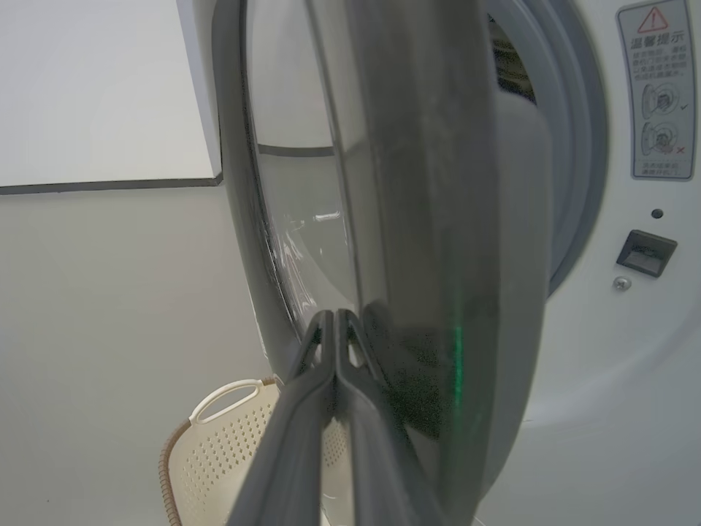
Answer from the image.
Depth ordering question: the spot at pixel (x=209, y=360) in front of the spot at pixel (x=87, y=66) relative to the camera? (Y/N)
Y
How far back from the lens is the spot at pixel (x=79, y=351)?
729mm
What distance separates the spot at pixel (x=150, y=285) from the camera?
926mm
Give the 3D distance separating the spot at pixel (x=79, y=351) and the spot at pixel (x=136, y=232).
550mm
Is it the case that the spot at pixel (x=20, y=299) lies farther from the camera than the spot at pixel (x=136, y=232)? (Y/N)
N
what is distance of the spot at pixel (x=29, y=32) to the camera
1129mm
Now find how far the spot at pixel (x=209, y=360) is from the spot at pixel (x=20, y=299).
608mm
